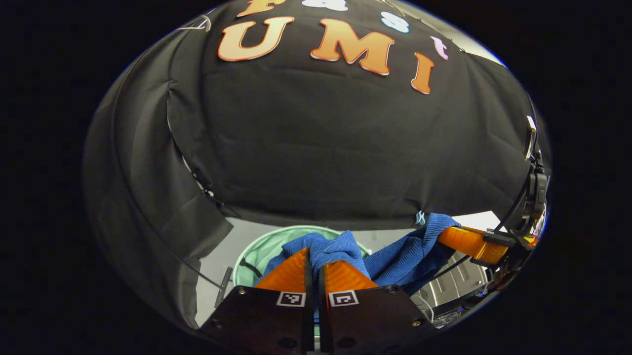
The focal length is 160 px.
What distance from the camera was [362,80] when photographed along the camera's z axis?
53.2 cm

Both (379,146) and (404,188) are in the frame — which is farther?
(404,188)

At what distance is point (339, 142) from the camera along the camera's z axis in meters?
0.716

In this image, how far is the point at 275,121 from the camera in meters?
0.625

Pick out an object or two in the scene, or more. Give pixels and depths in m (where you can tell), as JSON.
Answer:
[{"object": "blue garment", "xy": [340, 248]}, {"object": "pale green laundry hamper", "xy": [256, 248], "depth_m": 0.374}]

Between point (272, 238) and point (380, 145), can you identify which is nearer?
point (272, 238)

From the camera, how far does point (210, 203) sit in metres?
0.779

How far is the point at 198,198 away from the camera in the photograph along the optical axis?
0.702 meters

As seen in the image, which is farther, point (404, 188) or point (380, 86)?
point (404, 188)

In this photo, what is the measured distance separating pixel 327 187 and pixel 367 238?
0.536m

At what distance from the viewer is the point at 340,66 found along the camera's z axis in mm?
487

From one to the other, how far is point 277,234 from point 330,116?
1.854 feet

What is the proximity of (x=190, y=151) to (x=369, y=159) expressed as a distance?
3.128 feet

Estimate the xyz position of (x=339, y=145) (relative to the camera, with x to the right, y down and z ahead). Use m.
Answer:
(0.113, -0.192, 0.724)

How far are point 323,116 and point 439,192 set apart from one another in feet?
3.786

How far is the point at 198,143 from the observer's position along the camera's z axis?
0.632 meters

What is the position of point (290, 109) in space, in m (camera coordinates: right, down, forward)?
(-0.105, -0.343, 0.598)

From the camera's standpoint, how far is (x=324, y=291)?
0.243 feet
